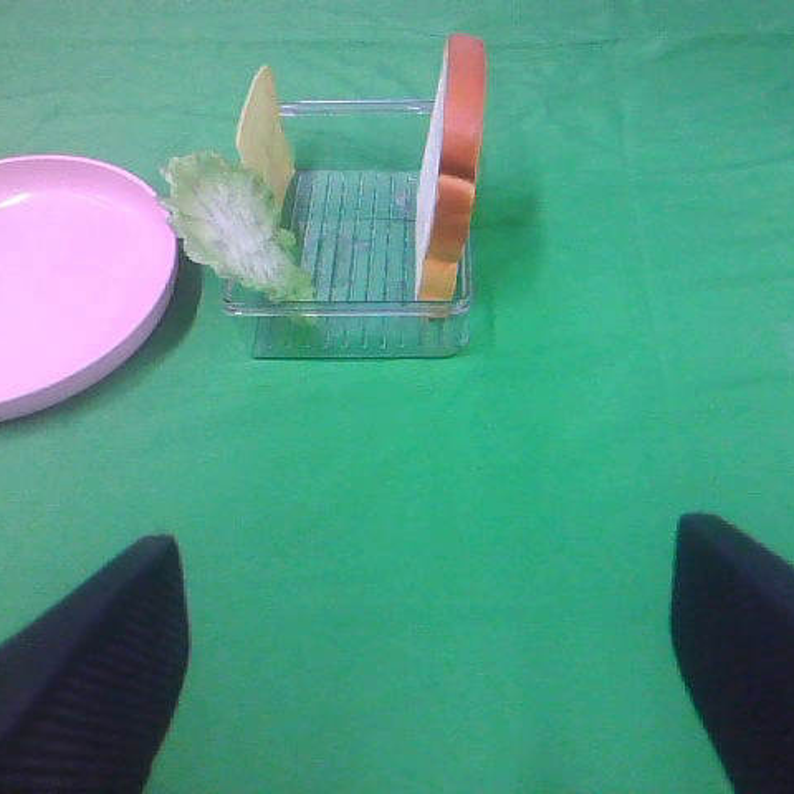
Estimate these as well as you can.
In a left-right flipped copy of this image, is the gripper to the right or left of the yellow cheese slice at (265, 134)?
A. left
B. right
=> A. left
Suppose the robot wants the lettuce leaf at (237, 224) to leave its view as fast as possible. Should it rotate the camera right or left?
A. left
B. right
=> B. right
